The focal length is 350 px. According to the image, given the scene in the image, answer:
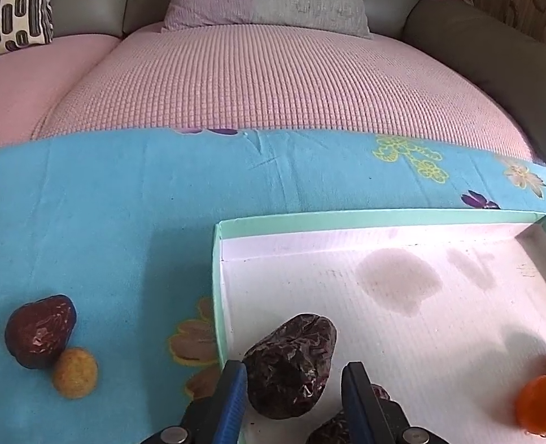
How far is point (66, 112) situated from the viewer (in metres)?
0.35

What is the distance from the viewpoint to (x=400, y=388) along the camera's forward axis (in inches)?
5.97

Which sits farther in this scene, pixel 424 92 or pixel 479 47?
pixel 479 47

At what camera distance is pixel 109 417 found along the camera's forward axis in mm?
130

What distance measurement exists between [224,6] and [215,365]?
0.61 m

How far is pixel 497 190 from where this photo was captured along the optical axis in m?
0.30

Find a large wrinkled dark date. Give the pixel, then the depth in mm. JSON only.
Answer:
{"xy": [292, 365], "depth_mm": 124}

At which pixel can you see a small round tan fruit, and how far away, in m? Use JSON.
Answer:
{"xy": [75, 373], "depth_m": 0.129}

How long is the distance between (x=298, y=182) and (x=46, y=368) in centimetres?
20.8

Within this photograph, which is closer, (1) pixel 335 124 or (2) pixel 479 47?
(1) pixel 335 124

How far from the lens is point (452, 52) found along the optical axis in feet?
2.06

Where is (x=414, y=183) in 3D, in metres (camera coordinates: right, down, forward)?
(0.120, -0.036, 0.279)

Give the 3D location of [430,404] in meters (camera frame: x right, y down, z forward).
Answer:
(0.081, 0.091, 0.146)

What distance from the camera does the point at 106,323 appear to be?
164 mm

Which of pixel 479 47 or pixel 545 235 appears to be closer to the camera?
pixel 545 235

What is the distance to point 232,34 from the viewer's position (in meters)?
0.51

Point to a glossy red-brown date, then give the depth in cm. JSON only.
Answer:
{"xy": [39, 331], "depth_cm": 13.3}

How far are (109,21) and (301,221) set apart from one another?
80.3 centimetres

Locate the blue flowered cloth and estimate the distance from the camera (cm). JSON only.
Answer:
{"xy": [75, 231], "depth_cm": 20.4}

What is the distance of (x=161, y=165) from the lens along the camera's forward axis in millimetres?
256

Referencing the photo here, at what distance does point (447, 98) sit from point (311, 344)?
0.46 m

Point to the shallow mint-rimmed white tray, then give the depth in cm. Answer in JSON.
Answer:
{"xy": [403, 219], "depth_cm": 21.2}
